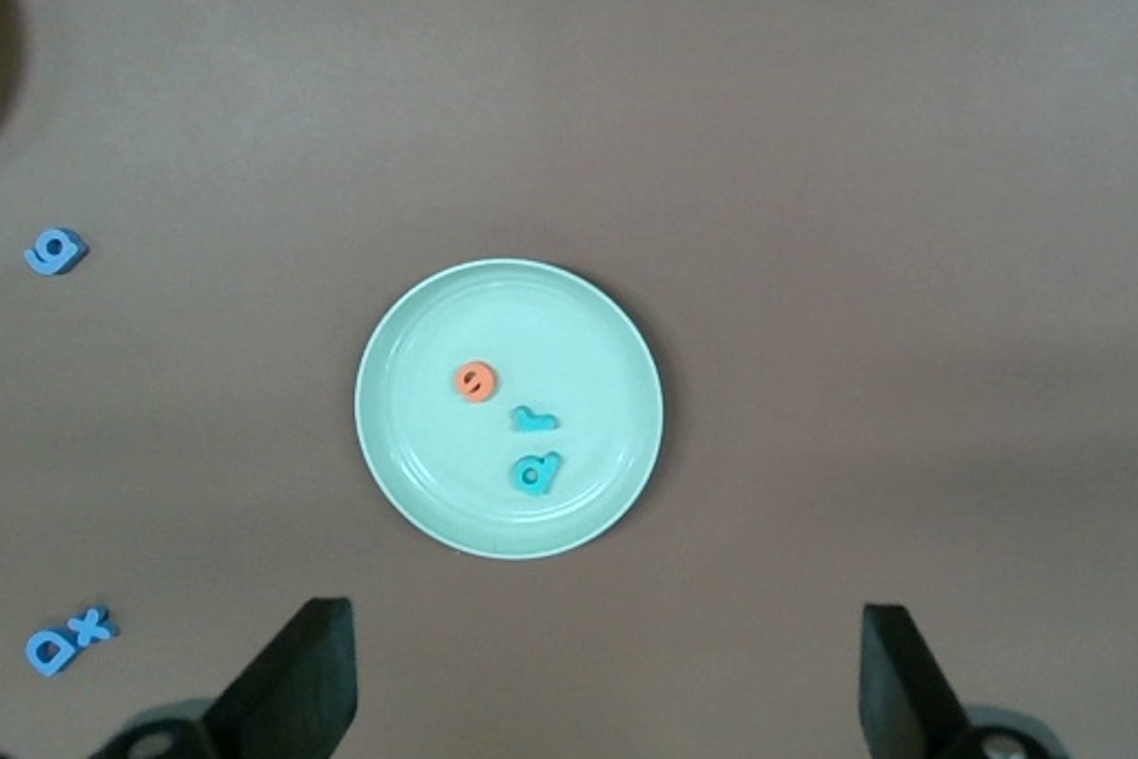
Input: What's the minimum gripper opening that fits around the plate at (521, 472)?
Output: approximately 197 mm
